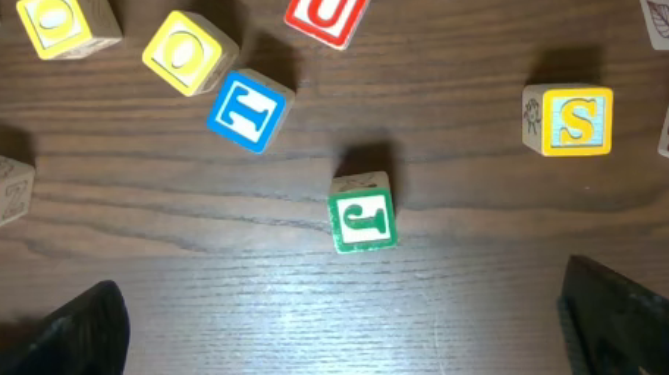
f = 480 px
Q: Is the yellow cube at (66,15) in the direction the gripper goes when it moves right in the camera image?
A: no
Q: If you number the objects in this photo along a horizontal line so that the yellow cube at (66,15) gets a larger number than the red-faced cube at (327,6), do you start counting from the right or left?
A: right
